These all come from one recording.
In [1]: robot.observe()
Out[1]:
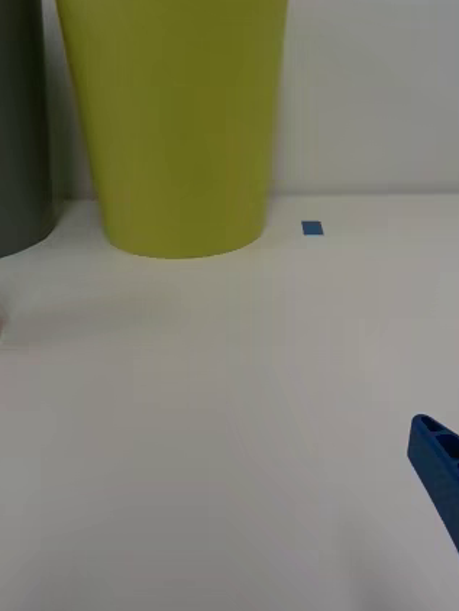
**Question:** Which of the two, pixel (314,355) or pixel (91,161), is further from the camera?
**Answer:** pixel (91,161)

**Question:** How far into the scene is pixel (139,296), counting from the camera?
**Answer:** 434 millimeters

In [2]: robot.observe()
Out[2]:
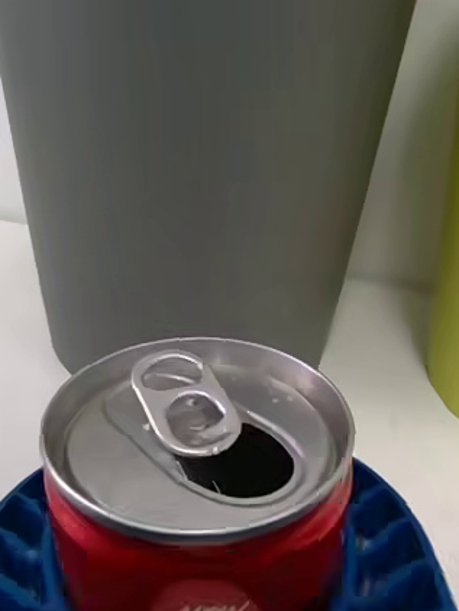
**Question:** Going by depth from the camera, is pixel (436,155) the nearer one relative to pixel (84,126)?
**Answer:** no

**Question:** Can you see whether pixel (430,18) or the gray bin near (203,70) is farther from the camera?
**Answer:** pixel (430,18)

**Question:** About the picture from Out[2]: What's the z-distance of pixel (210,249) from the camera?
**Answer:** 222 millimeters

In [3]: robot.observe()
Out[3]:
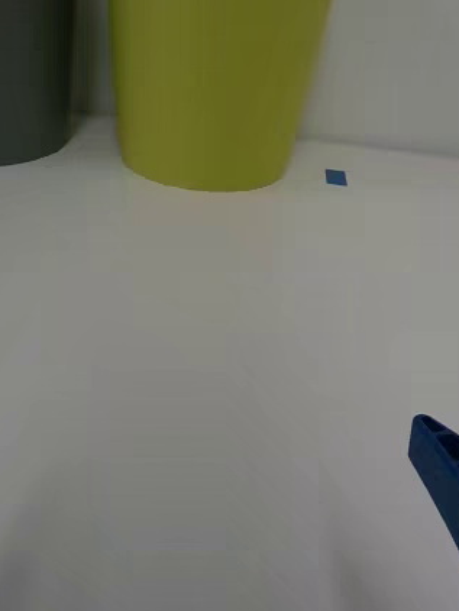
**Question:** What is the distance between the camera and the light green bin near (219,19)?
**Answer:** 387 millimeters

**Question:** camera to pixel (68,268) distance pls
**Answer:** 349 millimeters

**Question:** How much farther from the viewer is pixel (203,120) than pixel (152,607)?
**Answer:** 245 millimeters

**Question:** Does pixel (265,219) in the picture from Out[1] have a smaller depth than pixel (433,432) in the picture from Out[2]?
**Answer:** no

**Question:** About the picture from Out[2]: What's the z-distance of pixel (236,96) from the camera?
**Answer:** 189 millimeters

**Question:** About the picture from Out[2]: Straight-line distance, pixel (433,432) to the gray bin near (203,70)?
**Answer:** 188 millimeters

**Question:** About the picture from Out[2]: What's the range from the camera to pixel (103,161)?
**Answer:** 204 millimeters

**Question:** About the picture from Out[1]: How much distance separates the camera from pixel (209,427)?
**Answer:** 302 millimeters

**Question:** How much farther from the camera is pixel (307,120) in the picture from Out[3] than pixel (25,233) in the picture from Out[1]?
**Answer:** 100 millimeters

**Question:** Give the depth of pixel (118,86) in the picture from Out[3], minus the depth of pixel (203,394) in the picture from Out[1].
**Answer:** 141 millimeters

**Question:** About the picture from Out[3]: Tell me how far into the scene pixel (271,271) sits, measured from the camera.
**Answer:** 376 millimeters

